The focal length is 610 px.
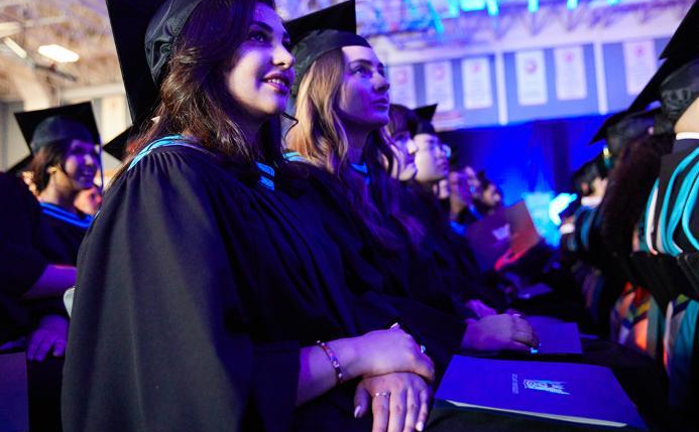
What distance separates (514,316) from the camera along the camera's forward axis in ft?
6.60

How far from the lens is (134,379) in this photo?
116cm

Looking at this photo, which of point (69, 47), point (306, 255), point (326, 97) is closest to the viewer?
point (306, 255)

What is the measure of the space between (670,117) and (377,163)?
1362mm

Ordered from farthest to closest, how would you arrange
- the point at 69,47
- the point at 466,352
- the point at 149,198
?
1. the point at 69,47
2. the point at 466,352
3. the point at 149,198

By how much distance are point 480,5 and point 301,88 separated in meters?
9.20

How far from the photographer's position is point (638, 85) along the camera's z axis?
11.0m

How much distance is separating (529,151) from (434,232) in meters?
8.25

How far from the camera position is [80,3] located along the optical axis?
1016 centimetres

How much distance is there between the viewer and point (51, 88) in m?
14.3

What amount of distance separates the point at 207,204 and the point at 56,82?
14.7 m

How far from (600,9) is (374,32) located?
14.1 feet

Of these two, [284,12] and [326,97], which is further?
[284,12]

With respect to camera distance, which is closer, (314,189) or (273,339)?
(273,339)

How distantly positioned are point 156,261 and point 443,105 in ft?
36.6

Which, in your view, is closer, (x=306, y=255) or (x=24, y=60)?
(x=306, y=255)

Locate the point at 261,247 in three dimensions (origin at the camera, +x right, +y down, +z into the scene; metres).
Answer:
(-0.19, 0.07, 1.34)

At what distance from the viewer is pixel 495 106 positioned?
38.4ft

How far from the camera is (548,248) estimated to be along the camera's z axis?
21.4 feet

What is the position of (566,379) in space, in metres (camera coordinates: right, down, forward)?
(0.44, 0.33, 1.23)

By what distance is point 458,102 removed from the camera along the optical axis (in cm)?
1183

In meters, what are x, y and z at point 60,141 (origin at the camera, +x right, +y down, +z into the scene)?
(-1.84, -0.47, 3.90)

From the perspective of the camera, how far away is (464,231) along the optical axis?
510 cm
